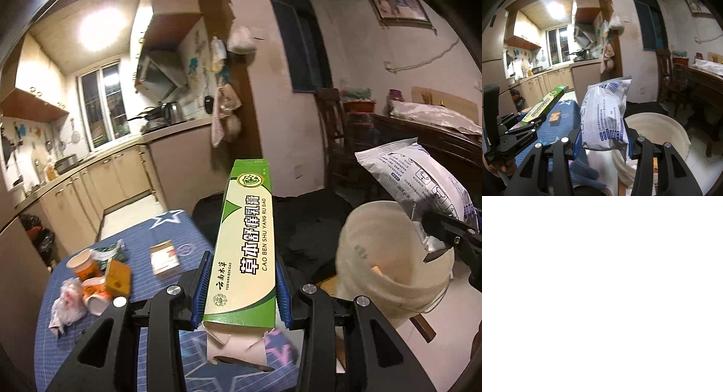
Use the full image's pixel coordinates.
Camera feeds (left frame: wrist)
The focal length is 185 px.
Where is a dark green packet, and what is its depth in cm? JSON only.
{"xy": [110, 252], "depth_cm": 39.3}
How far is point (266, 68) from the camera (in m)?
0.869
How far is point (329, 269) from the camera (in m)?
0.663
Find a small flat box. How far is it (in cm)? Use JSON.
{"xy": [164, 262], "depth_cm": 34.2}
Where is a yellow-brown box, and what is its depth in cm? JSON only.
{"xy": [118, 276], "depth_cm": 29.8}
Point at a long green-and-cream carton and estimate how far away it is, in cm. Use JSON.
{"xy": [245, 241], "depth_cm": 10.8}
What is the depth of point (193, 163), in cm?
112.8
